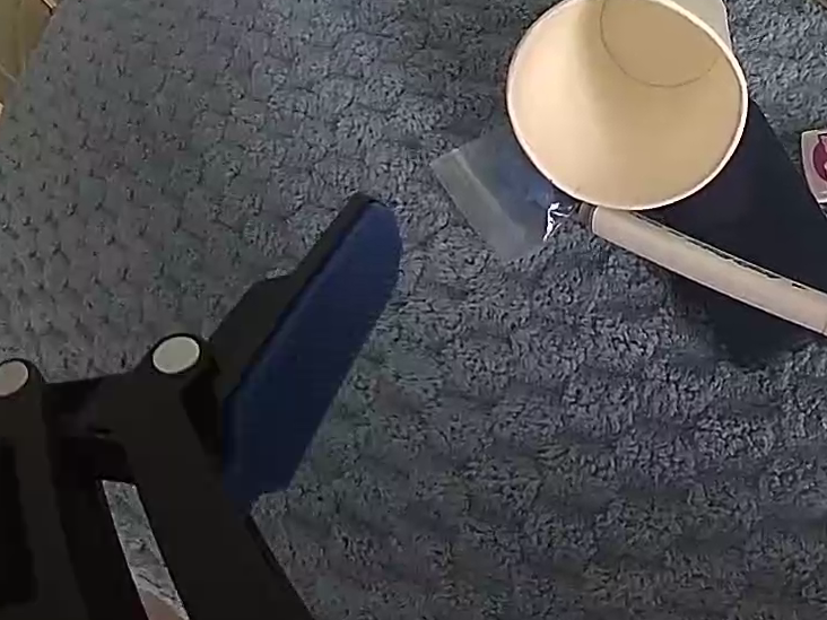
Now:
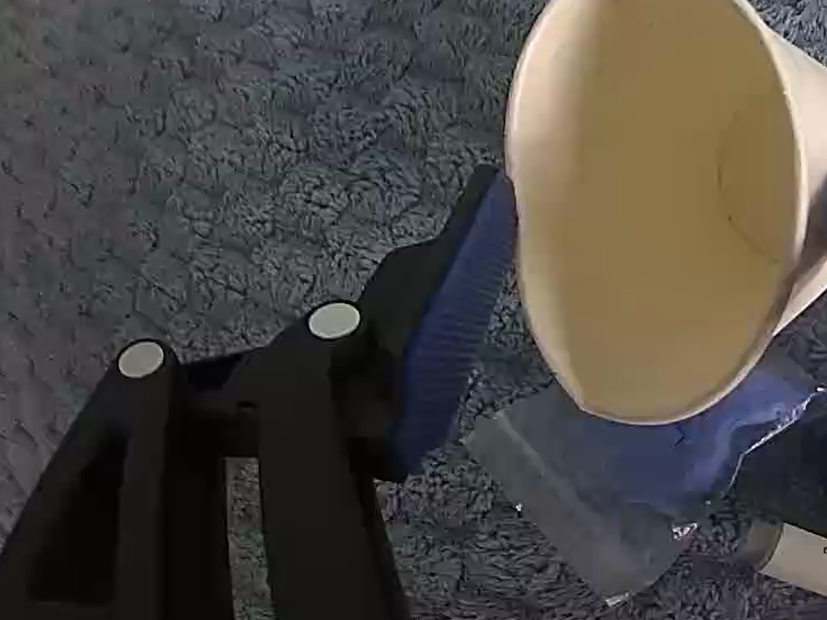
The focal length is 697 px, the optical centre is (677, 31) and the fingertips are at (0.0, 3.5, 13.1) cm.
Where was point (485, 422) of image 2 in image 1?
[449, 165]
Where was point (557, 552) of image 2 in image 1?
[484, 248]
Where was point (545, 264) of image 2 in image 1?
[511, 64]
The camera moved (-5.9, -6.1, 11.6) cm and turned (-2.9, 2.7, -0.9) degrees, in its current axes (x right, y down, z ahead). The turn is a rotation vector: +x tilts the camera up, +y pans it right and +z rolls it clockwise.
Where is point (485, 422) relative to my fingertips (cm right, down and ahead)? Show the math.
Same point in image 1: (449, 165)
Lens distortion: too large to triangulate
Estimated depth ≈ 15.8 cm
Right of the camera ≈ -5.1 cm
Down from the camera ≈ 10.4 cm
Offset = (right, down, depth) - fingertips = (-5.1, 10.4, 15.8) - (0.0, 3.5, 13.1) = (-5.1, 6.9, 2.7) cm
Is that point where the fingertips would close? no
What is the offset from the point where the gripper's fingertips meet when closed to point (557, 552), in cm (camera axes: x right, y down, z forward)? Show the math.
Same point in image 1: (484, 248)
Lens distortion: too large to triangulate
Estimated depth ≈ 13.8 cm
Right of the camera ≈ -3.0 cm
Down from the camera ≈ 13.2 cm
Offset = (right, down, depth) - fingertips = (-3.0, 13.2, 13.8) - (0.0, 3.5, 13.1) = (-3.0, 9.7, 0.7) cm
Is that point where the fingertips would close? no
